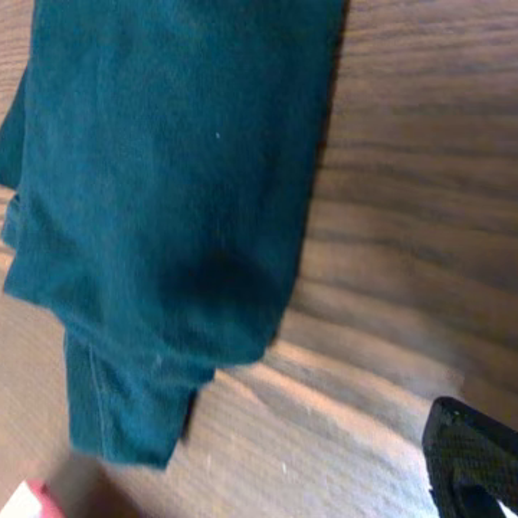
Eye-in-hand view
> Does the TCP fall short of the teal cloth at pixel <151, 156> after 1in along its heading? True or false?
true
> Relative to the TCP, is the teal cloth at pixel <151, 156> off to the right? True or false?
false
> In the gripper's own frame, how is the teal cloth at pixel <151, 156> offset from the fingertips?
left by 0.4in, up by 1.6in, forward by 2.3in
